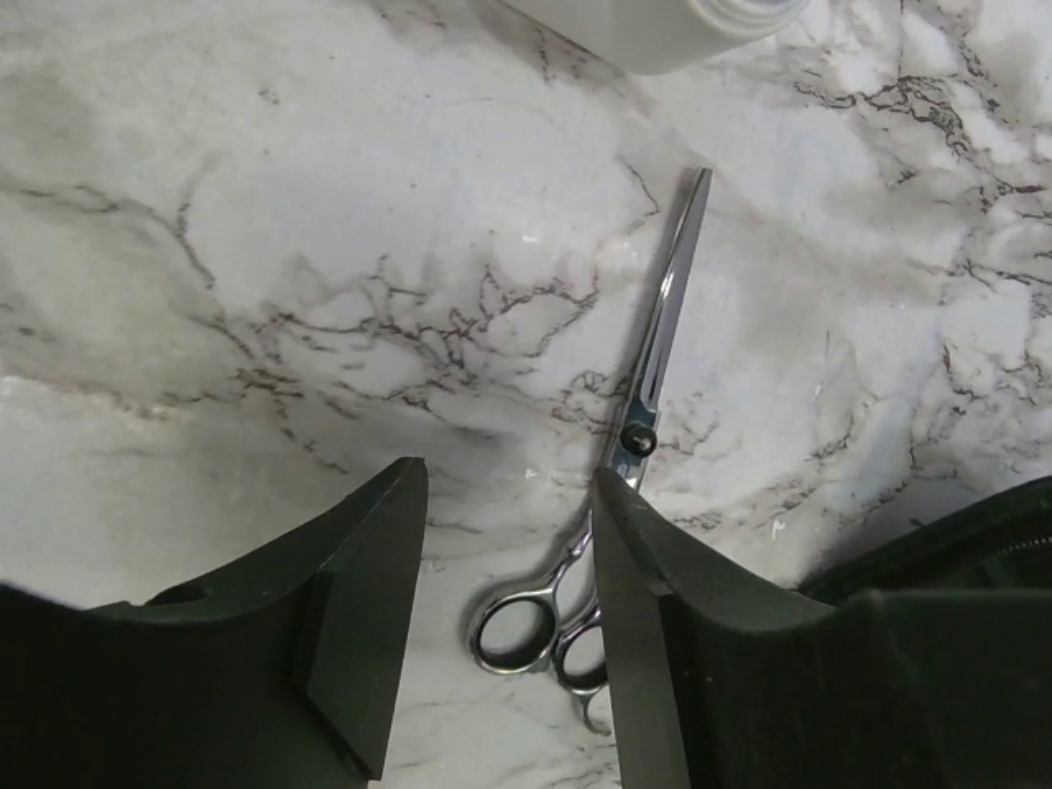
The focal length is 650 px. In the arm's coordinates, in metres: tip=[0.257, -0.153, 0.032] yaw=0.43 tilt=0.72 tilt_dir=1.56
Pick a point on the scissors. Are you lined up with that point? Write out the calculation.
Scissors: pixel (633, 442)
Going straight down, the gripper lands at: (480, 459)
Offset right in the image ≈ 0.040 m
Offset up in the image ≈ 0.001 m
Image right, in the arm's axes = (cos(yaw), sin(yaw)) = (cos(0.43), sin(0.43)) = (0.909, 0.417)
Image up, in the arm's axes = (-sin(yaw), cos(yaw)) = (-0.417, 0.909)
Move = offset right × image right + offset up × image up = 0.040 × (0.909, 0.417) + 0.001 × (-0.417, 0.909) = (0.036, 0.018) m
New position = tip + move = (0.257, -0.153) + (0.036, 0.018) = (0.293, -0.135) m
Length of the move = √(0.036² + 0.018²) = 0.040 m
Lined up (within 0.02 m)? 0.040 ≥ 0.02, so no
